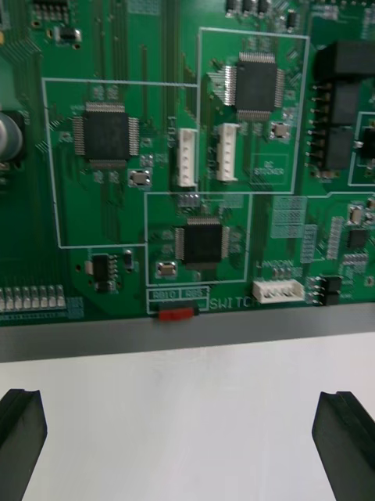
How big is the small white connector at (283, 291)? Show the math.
True size: about 1.3 cm
Opposite edges: (252, 293), (304, 290)
Size in the image = sqrt((304 - 252)^2 + (293 - 290)^2) = 52 px
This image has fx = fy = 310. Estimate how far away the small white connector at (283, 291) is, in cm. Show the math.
Depth = focal length * true size / size in the image = 310 * 1.3 / 52 = 7.8 cm
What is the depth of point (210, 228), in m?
0.08
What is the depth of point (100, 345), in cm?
8.2
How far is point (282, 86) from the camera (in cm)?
7.0
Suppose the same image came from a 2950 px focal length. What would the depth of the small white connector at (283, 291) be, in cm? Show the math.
Depth = focal length * true size / size in the image = 2950 * 1.3 / 52 = 73.8 cm
